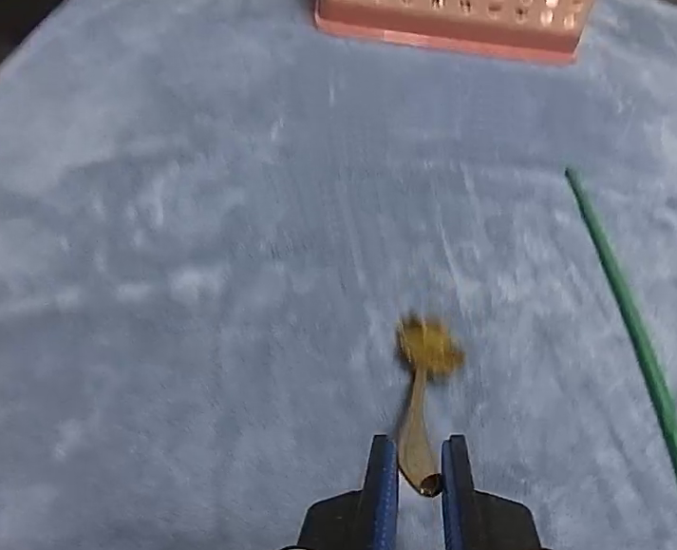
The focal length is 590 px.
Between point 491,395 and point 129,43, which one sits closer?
point 491,395

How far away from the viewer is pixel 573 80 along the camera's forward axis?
1.172 ft

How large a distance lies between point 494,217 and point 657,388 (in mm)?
107

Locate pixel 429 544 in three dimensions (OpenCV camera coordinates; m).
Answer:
(0.027, 0.085, 0.169)

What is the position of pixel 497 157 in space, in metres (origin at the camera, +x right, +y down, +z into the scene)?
(0.081, -0.062, 0.291)

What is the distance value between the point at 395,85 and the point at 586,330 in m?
0.18

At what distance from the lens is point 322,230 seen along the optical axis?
24.9 centimetres

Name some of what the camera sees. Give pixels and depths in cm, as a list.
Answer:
- gold spoon (429,349): 21.4 cm

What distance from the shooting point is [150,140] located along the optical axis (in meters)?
0.28

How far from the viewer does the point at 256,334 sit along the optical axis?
21.4cm

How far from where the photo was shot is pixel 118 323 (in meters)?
0.21

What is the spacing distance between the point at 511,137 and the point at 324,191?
114 mm

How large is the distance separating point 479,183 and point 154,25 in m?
0.24

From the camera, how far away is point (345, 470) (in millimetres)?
184

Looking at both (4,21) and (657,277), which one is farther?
(4,21)

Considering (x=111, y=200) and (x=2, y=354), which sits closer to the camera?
(x=2, y=354)

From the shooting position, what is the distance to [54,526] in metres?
0.16

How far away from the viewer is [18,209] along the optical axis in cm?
24.4
